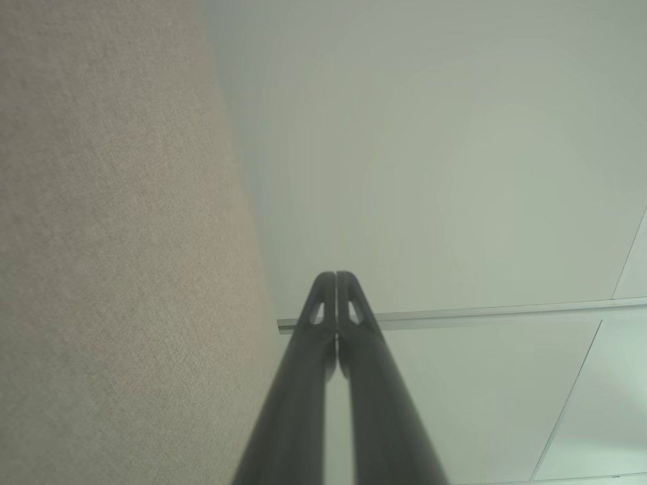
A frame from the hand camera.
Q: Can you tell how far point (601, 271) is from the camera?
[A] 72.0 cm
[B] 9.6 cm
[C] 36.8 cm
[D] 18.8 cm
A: A
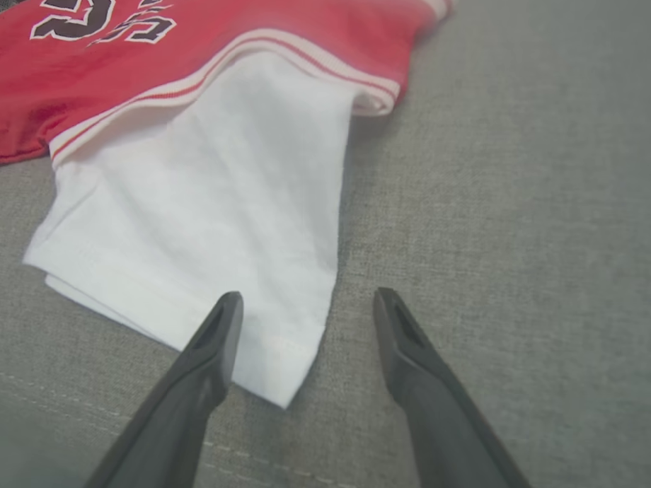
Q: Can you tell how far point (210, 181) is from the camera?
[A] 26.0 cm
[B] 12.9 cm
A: B
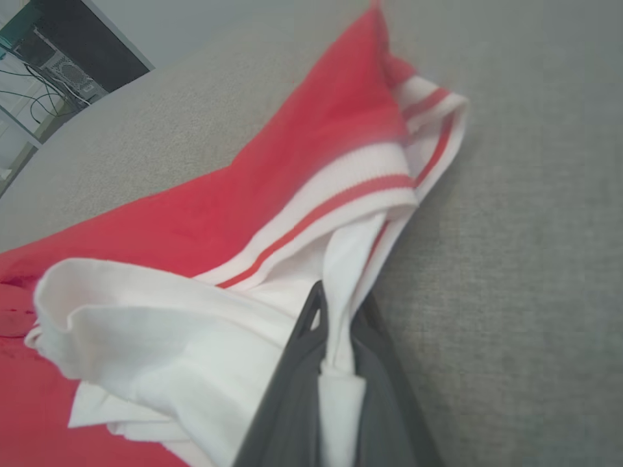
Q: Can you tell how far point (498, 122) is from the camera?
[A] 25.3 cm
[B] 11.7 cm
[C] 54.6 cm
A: B
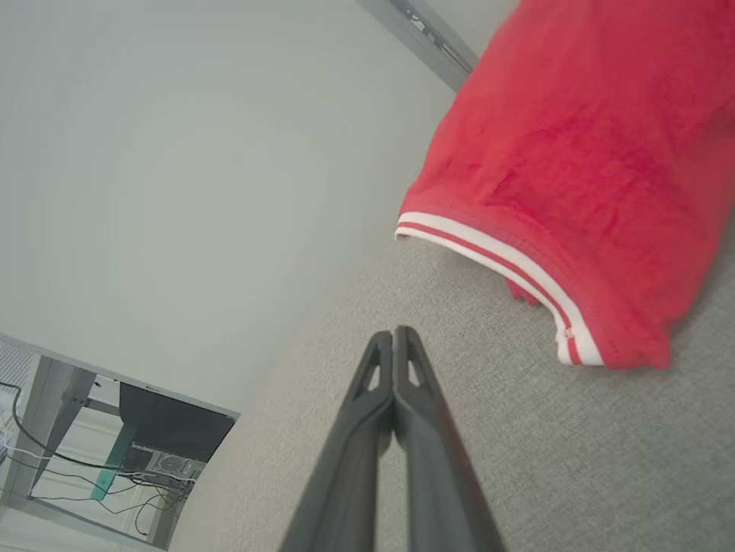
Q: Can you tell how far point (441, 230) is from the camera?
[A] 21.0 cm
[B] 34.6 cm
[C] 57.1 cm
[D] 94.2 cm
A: A
